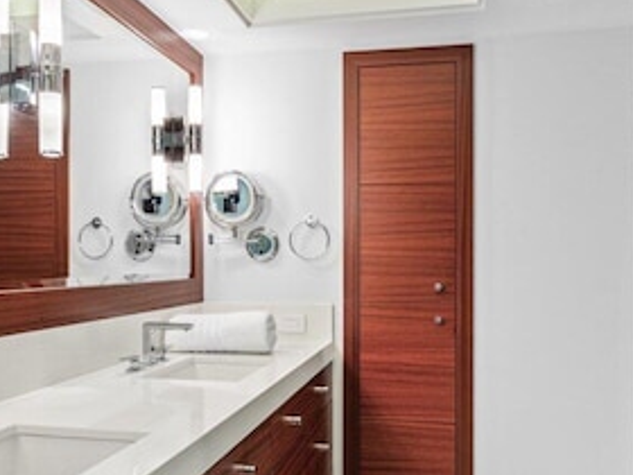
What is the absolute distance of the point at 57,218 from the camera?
216 cm

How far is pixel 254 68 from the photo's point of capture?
10.2ft

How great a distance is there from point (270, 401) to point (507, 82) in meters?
1.72

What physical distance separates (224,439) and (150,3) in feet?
5.38

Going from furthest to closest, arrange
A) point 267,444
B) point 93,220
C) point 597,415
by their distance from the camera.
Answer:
point 597,415
point 93,220
point 267,444

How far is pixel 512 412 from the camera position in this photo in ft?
9.52

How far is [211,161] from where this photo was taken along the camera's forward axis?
3.12 metres

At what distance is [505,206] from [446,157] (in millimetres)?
308

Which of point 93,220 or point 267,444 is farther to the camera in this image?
point 93,220

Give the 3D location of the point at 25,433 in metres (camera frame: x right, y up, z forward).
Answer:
(-0.62, -0.42, 1.47)

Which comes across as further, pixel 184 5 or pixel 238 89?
pixel 238 89

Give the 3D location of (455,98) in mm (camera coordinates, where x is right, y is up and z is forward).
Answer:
(553, 552, 2983)

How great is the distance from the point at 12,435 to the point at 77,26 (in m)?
1.25

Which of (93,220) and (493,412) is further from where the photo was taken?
(493,412)

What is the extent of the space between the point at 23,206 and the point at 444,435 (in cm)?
187

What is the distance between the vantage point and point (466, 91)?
9.76 feet

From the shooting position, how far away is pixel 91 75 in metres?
2.33

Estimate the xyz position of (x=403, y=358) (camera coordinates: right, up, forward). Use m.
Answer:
(0.36, -0.50, 2.97)

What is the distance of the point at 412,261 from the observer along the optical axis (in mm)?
2972

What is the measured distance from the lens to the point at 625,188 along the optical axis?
287cm

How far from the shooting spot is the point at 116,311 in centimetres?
241

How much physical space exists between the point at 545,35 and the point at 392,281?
1135 mm

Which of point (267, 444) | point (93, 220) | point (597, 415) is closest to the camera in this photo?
point (267, 444)
